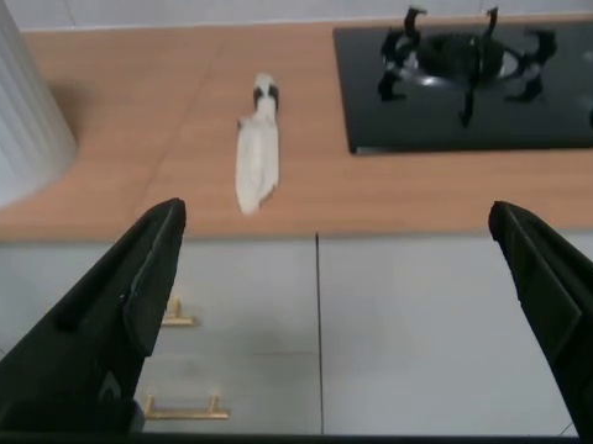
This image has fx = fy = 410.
### Checking: how far is the knife at pixel (256, 146) from my camera right now? Answer in cm.
Estimated at 41.5cm.

### Tell me which of the spot at (209, 131) and the spot at (570, 68) is more distant from the lens.
I think the spot at (570, 68).

### What's the z-distance of the spot at (172, 147) from the camera? Answer in cm.
43.8cm from the camera.

### which is nearer, the spot at (538, 30) or the spot at (478, 368)
The spot at (478, 368), by the look of it.

### Compute the depth of the spot at (358, 250) in camera coordinates. Answer in cm.
Depth: 38.7cm.

### does the camera sit more than 30cm from the spot at (211, 250)
yes

### The spot at (538, 30) to the spot at (478, 368), how far? Answer in cm.
Close to 57.1cm.

